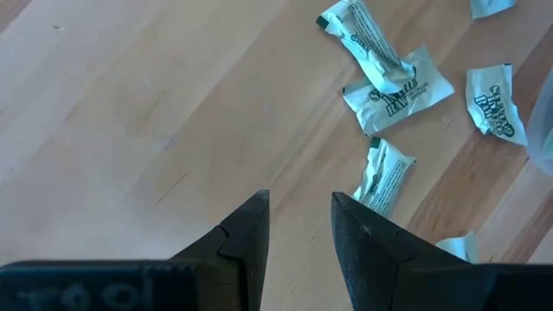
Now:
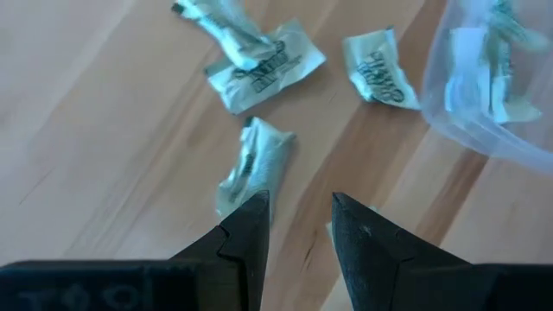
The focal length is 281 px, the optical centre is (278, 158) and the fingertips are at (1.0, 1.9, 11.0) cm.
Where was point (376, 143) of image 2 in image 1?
[480, 173]
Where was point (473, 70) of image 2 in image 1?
out of view
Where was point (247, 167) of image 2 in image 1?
[372, 187]
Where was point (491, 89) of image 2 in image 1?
out of view
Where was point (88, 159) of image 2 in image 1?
[223, 166]
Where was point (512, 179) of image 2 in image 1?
out of view
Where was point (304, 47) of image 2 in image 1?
[431, 76]
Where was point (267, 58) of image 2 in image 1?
[404, 84]
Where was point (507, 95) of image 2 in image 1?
out of view
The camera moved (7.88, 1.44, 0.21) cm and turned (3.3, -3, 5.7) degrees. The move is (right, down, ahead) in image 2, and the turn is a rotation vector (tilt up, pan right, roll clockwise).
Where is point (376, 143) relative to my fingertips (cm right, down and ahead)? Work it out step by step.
Match in image 1: (480, 173)
Lens distortion: small
Corrected for the turn = (480, 173) rotated by (-3.3, 3, -5.7) degrees = (505, 168)
Parallax in x = 505 - 376 = 129 px
Pixels from centre = 505 - 278 = 227 px
Depth = (focal length · move right - pixels from centre · move ahead) / parallax = (281 · 7.88 - 227 · 0.21) / 129 = (2214.28 - 47.67) / 129 = 2166.61 / 129 = 16.8 cm
Right of the camera = (x - centre x) · depth / focal length = (376 - 278) · 16.8 / 281 = 5.9 cm
Down from the camera = (y - centre y) · depth / focal length = (143 - 158) · 16.8 / 281 = -0.9 cm
Offset = (right, down, depth) - fingertips = (5.9, -0.9, 16.8) - (1.0, 1.9, 11.0) = (4.9, -2.8, 5.8) cm
Would the fingertips close on that exact spot? no
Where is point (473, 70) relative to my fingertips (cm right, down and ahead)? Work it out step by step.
Match in image 1: out of view, so can't triangulate
Estimated depth ≈ 16.1 cm
Right of the camera = (x - centre x) · depth / focal length = (473 - 278) · 16.1 / 281 = 11.2 cm
Down from the camera = (y - centre y) · depth / focal length = (70 - 158) · 16.1 / 281 = -5.0 cm
Offset = (right, down, depth) - fingertips = (11.2, -5.0, 16.1) - (1.0, 1.9, 11.0) = (10.2, -6.9, 5.1) cm
Would the fingertips close on that exact spot? no
